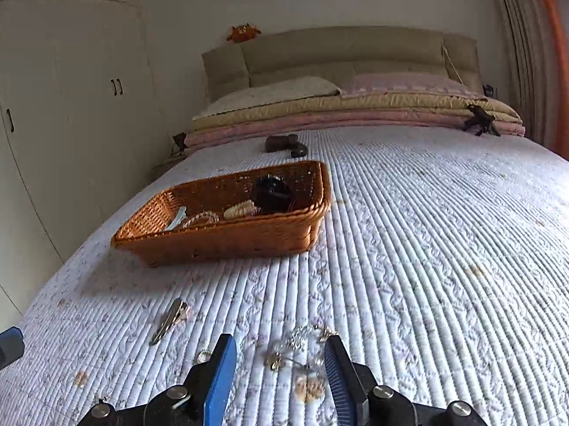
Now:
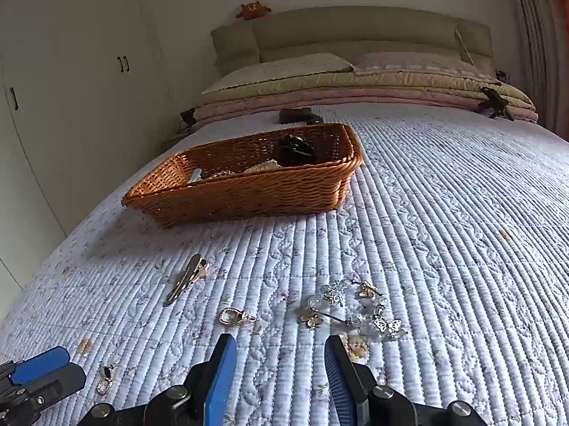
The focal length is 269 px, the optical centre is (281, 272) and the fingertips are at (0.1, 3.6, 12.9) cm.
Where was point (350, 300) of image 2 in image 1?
[311, 345]
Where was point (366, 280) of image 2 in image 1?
[329, 325]
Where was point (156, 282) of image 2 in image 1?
[143, 321]
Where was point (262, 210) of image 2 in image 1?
[239, 253]
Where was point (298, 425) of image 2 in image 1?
out of view
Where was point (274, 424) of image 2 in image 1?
out of view
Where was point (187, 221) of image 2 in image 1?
[171, 261]
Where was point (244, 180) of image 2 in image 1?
[221, 229]
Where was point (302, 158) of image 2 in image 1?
[277, 201]
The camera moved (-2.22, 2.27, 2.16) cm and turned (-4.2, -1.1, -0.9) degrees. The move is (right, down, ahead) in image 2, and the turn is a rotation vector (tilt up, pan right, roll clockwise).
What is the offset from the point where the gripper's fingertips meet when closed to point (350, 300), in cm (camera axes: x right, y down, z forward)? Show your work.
Match in image 1: (311, 345)
Lens distortion: small
Without the rotation = (311, 345) rotated by (4.2, 1.1, 0.9) degrees = (315, 325)
Disparity in x = 315 - 350 = -35 px
Pixels from centre = 315 - 281 = 34 px
Depth = (focal length · move right - pixels from centre · move ahead) / disparity = (269 · (-2.22) - 34 · 2.16) / (-35) = (-597.18 - 73.44) / (-35) = -670.62 / (-35) = 19.2 cm
Right of the camera = (x - centre x) · depth / focal length = (350 - 281) · 19.2 / 269 = 4.9 cm
Down from the camera = (y - centre y) · depth / focal length = (300 - 272) · 19.2 / 269 = 2.0 cm
Offset = (right, down, depth) - fingertips = (4.9, 2.0, 19.2) - (0.1, 3.6, 12.9) = (4.8, -1.6, 6.3) cm
Between the fingers? no
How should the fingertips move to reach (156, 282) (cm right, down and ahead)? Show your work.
Match in image 1: (143, 321)
Lens distortion: too large to triangulate
Estimated depth ≈ 25.1 cm
Right of the camera ≈ -12.7 cm
Down from the camera ≈ 0.9 cm
Offset = (right, down, depth) - fingertips = (-12.7, 0.9, 25.1) - (0.1, 3.6, 12.9) = (-12.8, -2.7, 12.2) cm
Between the fingers? no
